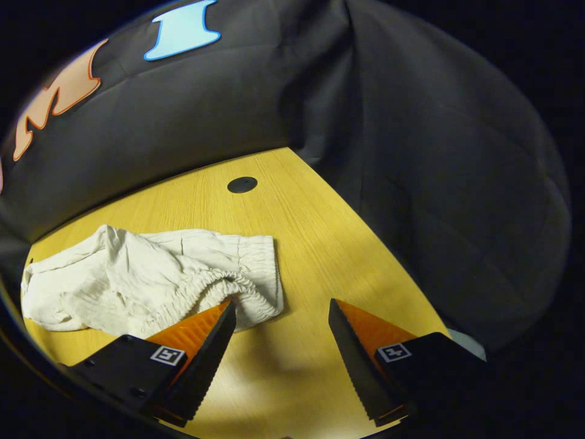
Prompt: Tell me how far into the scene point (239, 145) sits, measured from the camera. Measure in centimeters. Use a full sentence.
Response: Measured from the camera, point (239, 145) is 40.4 cm away.

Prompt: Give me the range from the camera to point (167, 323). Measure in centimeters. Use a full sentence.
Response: Relative to the camera, point (167, 323) sits at a depth of 12.1 cm.

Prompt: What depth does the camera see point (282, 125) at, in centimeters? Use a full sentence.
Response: Point (282, 125) appears at a camera distance of 41.0 cm.

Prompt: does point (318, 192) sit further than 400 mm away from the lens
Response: No

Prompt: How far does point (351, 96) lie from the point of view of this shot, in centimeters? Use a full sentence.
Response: Along the camera's viewing axis, point (351, 96) is 40.0 cm out.

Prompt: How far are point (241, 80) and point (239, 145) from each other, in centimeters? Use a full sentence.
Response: The distance from point (241, 80) to point (239, 145) is 17.6 cm.

